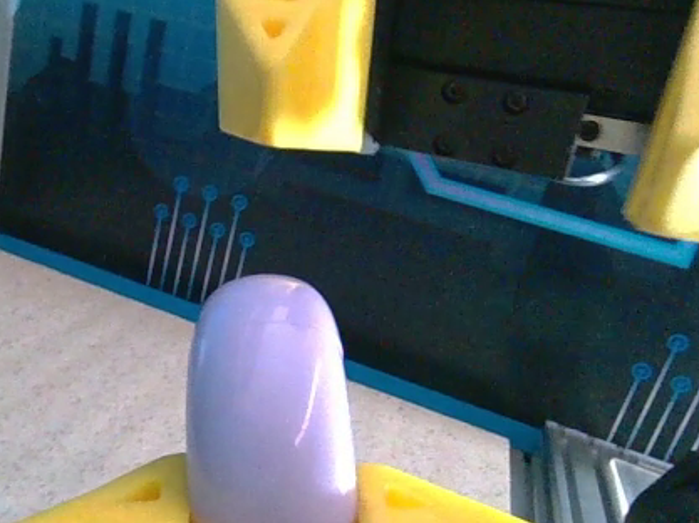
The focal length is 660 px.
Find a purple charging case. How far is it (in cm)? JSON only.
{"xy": [269, 398], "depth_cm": 7.1}
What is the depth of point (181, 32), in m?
0.710
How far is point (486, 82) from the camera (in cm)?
16.7
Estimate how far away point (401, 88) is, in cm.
17.7
